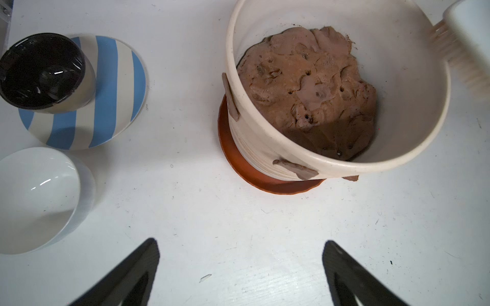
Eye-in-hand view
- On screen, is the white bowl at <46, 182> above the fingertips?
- Yes.
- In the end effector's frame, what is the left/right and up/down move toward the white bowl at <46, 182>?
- 28.2 centimeters left, 6.4 centimeters down.
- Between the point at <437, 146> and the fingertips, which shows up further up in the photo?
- The point at <437, 146>.
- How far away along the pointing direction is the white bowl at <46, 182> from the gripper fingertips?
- Approximately 14.0 centimeters.
